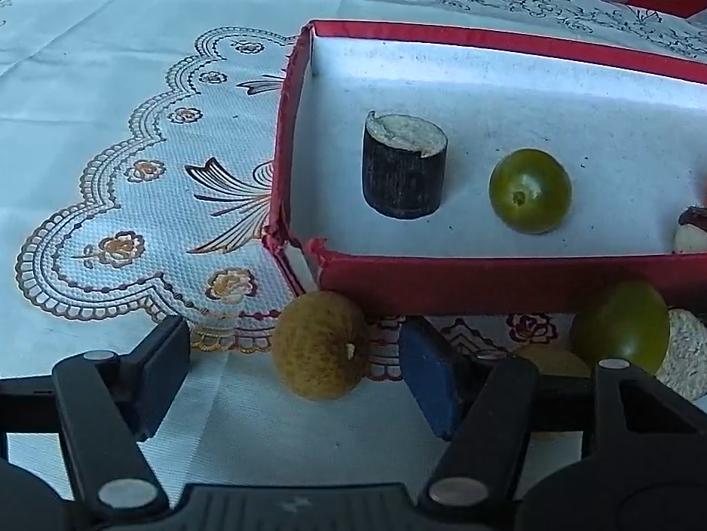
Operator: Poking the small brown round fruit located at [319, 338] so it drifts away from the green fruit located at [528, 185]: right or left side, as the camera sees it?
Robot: Right
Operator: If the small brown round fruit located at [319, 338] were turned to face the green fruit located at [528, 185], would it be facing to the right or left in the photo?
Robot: Right
